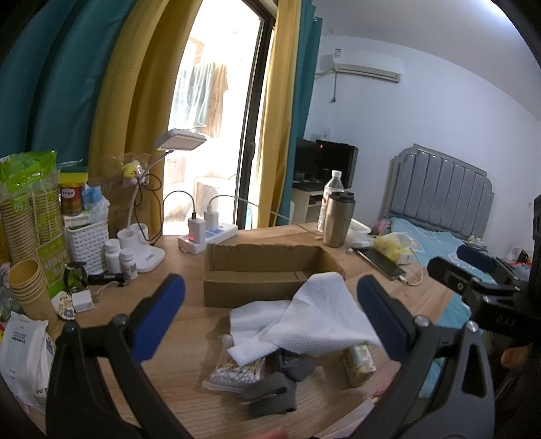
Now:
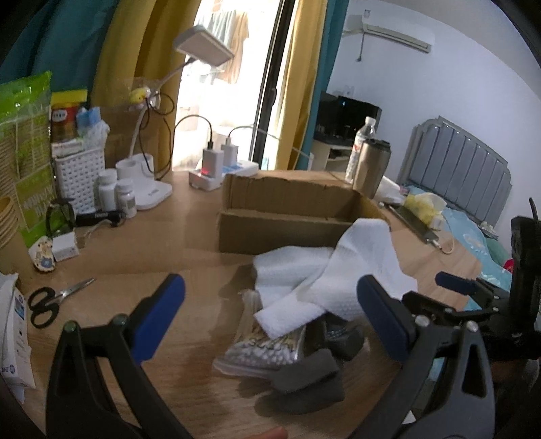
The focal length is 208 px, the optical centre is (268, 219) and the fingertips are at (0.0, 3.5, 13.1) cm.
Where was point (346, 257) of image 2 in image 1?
[300, 307]
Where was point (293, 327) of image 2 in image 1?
[255, 358]
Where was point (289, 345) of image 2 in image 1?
[253, 370]
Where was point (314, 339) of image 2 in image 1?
[275, 367]
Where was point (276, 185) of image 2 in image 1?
[248, 250]
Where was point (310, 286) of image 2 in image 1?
[267, 331]
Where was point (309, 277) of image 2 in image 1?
[269, 324]
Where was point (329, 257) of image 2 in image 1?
[286, 308]
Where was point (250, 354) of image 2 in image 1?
[227, 376]
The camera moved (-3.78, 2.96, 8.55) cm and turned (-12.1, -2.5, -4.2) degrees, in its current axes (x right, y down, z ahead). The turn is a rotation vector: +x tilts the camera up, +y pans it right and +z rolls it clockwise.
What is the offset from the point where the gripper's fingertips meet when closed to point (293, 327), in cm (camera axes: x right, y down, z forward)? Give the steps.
Match in image 1: (255, 358)
Lens distortion: too large to triangulate
Estimated depth ≈ 15.4 cm
Right of the camera ≈ 2.0 cm
Down from the camera ≈ 9.0 cm
Offset = (right, down, depth) - fingertips = (2.0, 9.0, 15.4) - (0.0, 3.5, 13.1) = (2.0, 5.5, 2.3) cm
Would closing now pinch that exact spot? no
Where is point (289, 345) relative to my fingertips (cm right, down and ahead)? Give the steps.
Match in image 1: (253, 370)
Lens distortion: too large to triangulate
Estimated depth ≈ 14.6 cm
Right of the camera ≈ 1.7 cm
Down from the camera ≈ 10.4 cm
Offset = (right, down, depth) - fingertips = (1.7, 10.4, 14.6) - (0.0, 3.5, 13.1) = (1.7, 6.9, 1.5) cm
Would closing now pinch that exact spot? no
